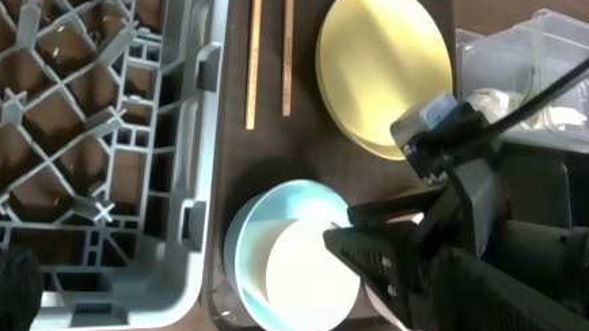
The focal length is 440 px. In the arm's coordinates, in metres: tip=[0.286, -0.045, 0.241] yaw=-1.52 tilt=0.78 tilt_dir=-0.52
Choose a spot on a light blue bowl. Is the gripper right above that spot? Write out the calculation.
Light blue bowl: pixel (300, 198)
Where the gripper would land: (65, 217)
Gap right in the picture ≈ 0.170 m
Gap up in the picture ≈ 0.014 m
Picture right, in the arm's axes = (cos(yaw), sin(yaw)) = (cos(-1.52), sin(-1.52)) = (0.051, -0.999)
Picture up, in the arm's axes = (-sin(yaw), cos(yaw)) = (0.999, 0.051)
Move = gap right · picture right + gap up · picture up = 0.170 · (0.051, -0.999) + 0.014 · (0.999, 0.051) = (0.023, -0.169) m
Target = tip + move = (0.286, -0.045) + (0.023, -0.169) = (0.309, -0.214) m
Length of the move = √(0.023² + (-0.169)²) = 0.171 m
Lined up (within 0.02 m)? 0.171 ≥ 0.02, so no
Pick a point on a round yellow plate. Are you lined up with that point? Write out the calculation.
Round yellow plate: pixel (384, 73)
Where the gripper would land: (65, 217)
Gap right in the picture ≈ 0.316 m
Gap up in the picture ≈ 0.146 m
Picture right, in the arm's axes = (cos(yaw), sin(yaw)) = (cos(-1.52), sin(-1.52)) = (0.051, -0.999)
Picture up, in the arm's axes = (-sin(yaw), cos(yaw)) = (0.999, 0.051)
Move = gap right · picture right + gap up · picture up = 0.316 · (0.051, -0.999) + 0.146 · (0.999, 0.051) = (0.162, -0.308) m
Target = tip + move = (0.286, -0.045) + (0.162, -0.308) = (0.448, -0.353) m
Length of the move = √(0.162² + (-0.308)²) = 0.348 m
Lined up (within 0.02 m)? 0.348 ≥ 0.02, so no
